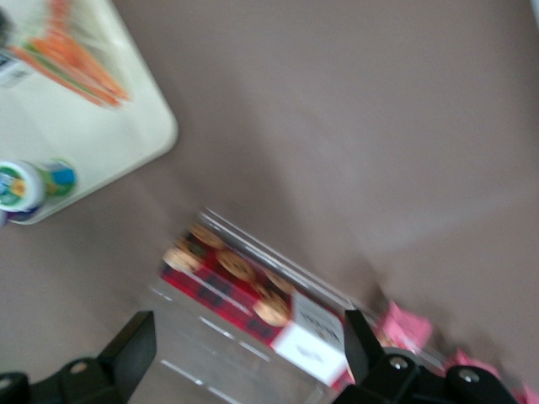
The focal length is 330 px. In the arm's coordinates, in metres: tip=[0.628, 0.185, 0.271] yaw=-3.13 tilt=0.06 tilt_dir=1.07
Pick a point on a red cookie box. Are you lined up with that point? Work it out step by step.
Red cookie box: at (244, 290)
Where the gripper would land: (272, 205)
Error right in the picture ≈ -0.026 m
Error up in the picture ≈ -0.069 m
Picture right, in the arm's axes = (cos(yaw), sin(yaw)) = (cos(-3.13), sin(-3.13)) = (-1.000, -0.012)
Picture up, in the arm's axes = (-sin(yaw), cos(yaw)) = (0.012, -1.000)
Move = error right × picture right + error up × picture up = -0.026 × (-1.000, -0.012) + (-0.069) × (0.012, -1.000) = (0.025, 0.069) m
Goal = tip + move = (0.628, 0.185) + (0.025, 0.069) = (0.653, 0.254) m
Length of the move = √(0.025² + 0.069²) = 0.073 m
Lined up (within 0.02 m)? 0.073 ≥ 0.02, so no
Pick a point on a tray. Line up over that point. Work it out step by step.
Tray: at (126, 135)
Where the gripper would land: (272, 205)
Error right in the picture ≈ -0.184 m
Error up in the picture ≈ 0.095 m
Picture right, in the arm's axes = (cos(yaw), sin(yaw)) = (cos(-3.13), sin(-3.13)) = (-1.000, -0.012)
Picture up, in the arm's axes = (-sin(yaw), cos(yaw)) = (0.012, -1.000)
Move = error right × picture right + error up × picture up = -0.184 × (-1.000, -0.012) + 0.095 × (0.012, -1.000) = (0.185, -0.093) m
Goal = tip + move = (0.628, 0.185) + (0.185, -0.093) = (0.813, 0.092) m
Length of the move = √(0.185² + (-0.093)²) = 0.207 m
Already lined up (within 0.02 m)? 0.207 ≥ 0.02, so no
